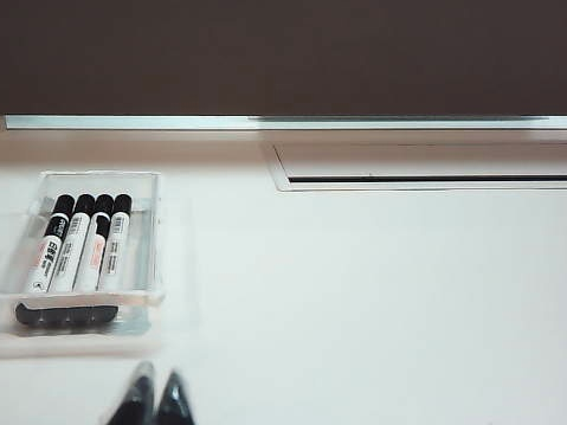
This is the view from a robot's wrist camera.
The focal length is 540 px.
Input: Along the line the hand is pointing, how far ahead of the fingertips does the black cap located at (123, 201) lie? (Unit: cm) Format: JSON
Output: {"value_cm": 31.6}
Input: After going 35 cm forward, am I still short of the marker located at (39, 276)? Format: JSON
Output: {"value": false}
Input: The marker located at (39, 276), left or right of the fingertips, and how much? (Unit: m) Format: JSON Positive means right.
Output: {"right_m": -0.103}
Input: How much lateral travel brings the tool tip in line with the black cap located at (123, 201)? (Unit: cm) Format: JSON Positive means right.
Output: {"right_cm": -6.5}
